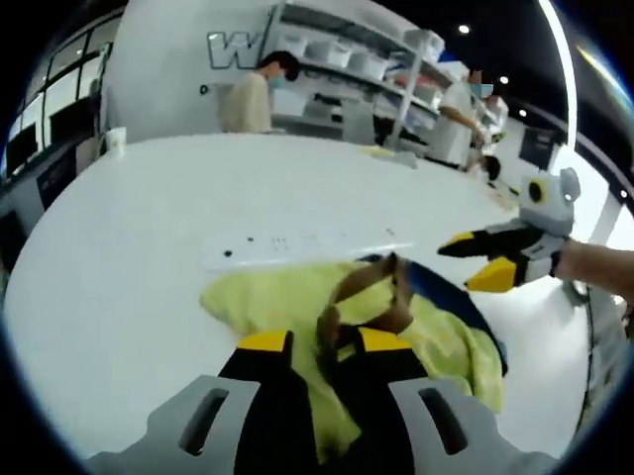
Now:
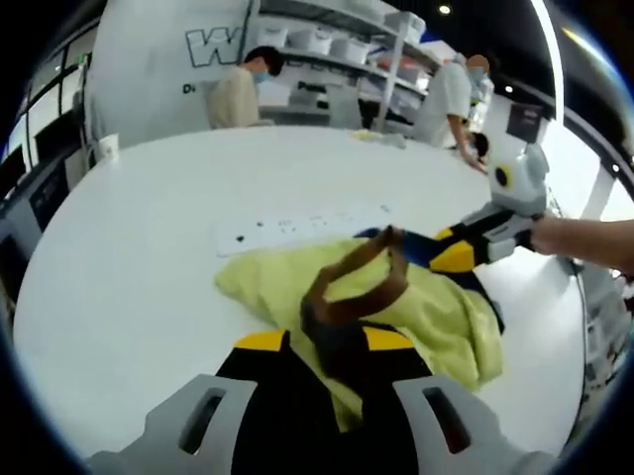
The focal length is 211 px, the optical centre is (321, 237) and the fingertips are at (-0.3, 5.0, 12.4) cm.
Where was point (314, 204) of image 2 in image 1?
[313, 223]
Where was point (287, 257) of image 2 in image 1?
[281, 278]
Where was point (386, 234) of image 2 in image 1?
[390, 261]
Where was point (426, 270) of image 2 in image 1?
[431, 303]
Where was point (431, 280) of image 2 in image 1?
[435, 315]
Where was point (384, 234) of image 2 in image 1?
[388, 260]
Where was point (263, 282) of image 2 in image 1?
[252, 304]
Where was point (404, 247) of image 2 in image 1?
[408, 277]
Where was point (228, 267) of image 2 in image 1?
[214, 285]
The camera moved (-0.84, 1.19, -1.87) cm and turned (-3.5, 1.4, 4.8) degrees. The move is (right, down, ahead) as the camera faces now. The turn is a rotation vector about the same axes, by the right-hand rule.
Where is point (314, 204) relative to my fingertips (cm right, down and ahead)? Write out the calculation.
Same point in image 1: (313, 223)
Lens distortion: small
Without the rotation = (313, 223) rotated by (3.5, -1.4, -4.8) degrees = (306, 211)
Parallax in x = 306 − 314 = -8 px, too small to triangulate
Depth by eye ≈ 31.7 cm
Right of the camera ≈ -1.1 cm
Down from the camera ≈ -5.1 cm
Offset = (right, down, depth) − fingertips = (-1.1, -5.1, 31.7) − (-0.3, 5.0, 12.4) = (-0.8, -10.1, 19.3) cm
Would closing now pinch that exact spot? no
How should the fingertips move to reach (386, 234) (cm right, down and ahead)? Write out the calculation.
Same point in image 1: (390, 261)
Lens distortion: too large to triangulate
Depth by eye ≈ 21.8 cm
Right of the camera ≈ 6.9 cm
Down from the camera ≈ -0.4 cm
Offset = (right, down, depth) − fingertips = (6.9, -0.4, 21.8) − (-0.3, 5.0, 12.4) = (7.2, -5.4, 9.4) cm
Would closing now pinch that exact spot? no
